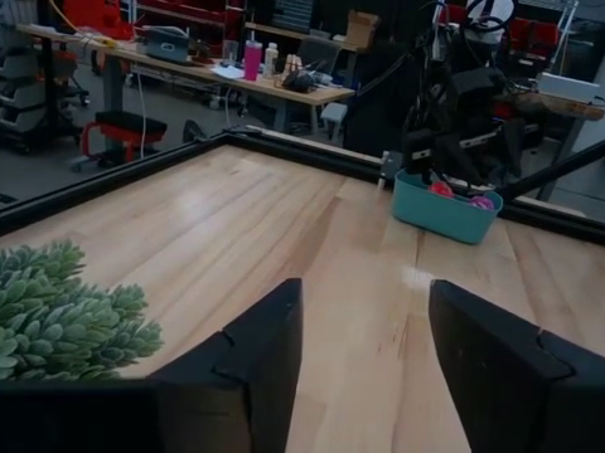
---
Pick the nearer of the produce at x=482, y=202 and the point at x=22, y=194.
The produce at x=482, y=202.
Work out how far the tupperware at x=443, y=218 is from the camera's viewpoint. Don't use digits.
Five hundred sixty-five millimetres.
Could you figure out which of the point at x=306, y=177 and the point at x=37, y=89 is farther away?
The point at x=37, y=89.
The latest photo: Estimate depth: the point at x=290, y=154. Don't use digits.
Seven hundred eighty-five millimetres.
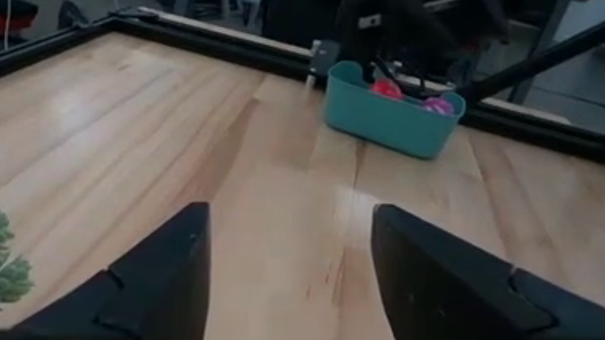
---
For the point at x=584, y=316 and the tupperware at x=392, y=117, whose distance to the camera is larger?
The tupperware at x=392, y=117.
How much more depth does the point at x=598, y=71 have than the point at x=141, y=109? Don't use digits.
Four thousand seven hundred eleven millimetres.
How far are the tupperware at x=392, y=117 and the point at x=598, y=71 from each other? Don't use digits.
Five thousand four hundred sixty-eight millimetres.
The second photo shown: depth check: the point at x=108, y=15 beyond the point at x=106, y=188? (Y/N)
Y.
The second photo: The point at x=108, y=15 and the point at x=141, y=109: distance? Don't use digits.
Three hundred three millimetres.
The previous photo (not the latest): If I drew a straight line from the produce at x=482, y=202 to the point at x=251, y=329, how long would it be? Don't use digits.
Five hundred sixty-four millimetres.
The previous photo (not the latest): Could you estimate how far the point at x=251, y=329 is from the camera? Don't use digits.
Seventy-six millimetres.
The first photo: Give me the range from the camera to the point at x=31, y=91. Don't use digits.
Two thousand seven hundred ninety-six millimetres.
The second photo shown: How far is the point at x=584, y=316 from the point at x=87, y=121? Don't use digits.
Four hundred eighty-six millimetres.
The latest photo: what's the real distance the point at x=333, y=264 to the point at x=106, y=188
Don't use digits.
One hundred eighty-three millimetres.
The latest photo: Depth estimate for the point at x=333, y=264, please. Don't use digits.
Three hundred eighty-nine millimetres.
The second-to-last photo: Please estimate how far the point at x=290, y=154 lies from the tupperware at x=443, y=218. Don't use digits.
Three hundred thirty-six millimetres.
